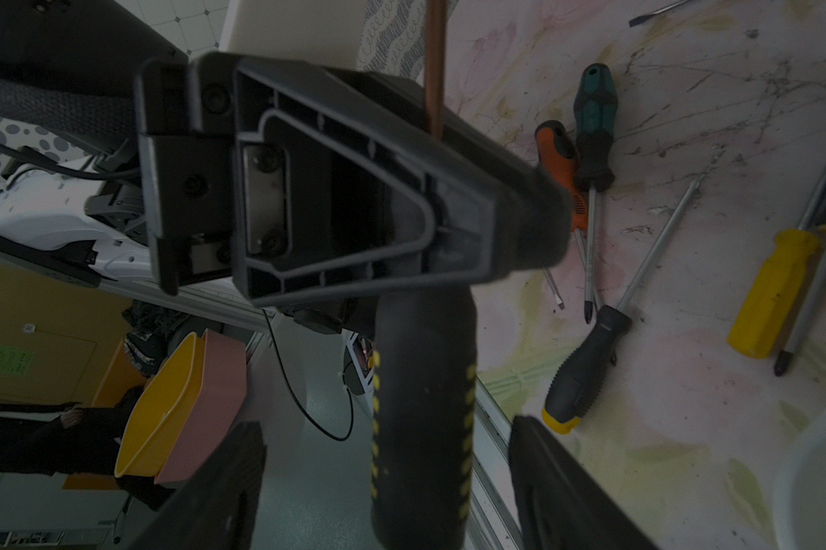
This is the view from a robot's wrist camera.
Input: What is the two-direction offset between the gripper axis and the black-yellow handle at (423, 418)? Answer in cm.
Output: 0.9 centimeters to the right and 1.2 centimeters up
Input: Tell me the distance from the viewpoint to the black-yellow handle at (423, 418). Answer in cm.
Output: about 8.7 centimeters
